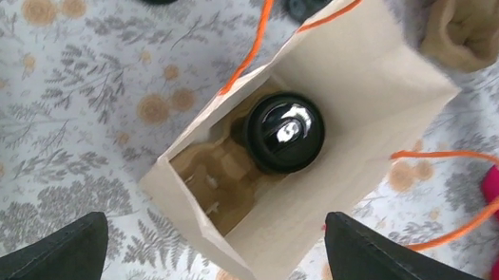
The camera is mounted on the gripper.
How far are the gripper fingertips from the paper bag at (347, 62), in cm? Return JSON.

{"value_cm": 25.3}

